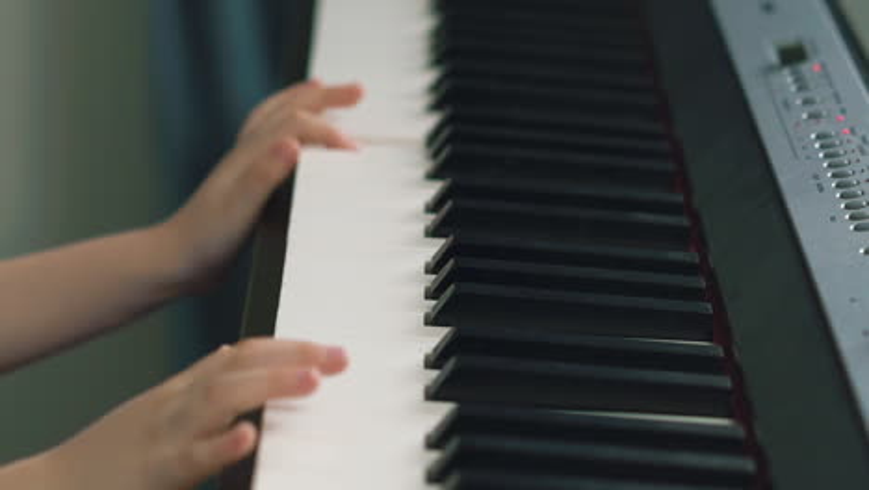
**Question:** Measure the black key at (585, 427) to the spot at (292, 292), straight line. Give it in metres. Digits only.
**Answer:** 0.119

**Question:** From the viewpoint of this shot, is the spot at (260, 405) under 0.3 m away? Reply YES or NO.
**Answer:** NO

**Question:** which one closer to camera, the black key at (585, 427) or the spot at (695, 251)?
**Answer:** black key at (585, 427)

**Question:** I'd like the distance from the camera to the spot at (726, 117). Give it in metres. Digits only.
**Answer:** 0.683

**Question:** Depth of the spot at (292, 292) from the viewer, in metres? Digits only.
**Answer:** 0.611

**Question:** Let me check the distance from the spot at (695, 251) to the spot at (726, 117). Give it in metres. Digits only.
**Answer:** 0.069

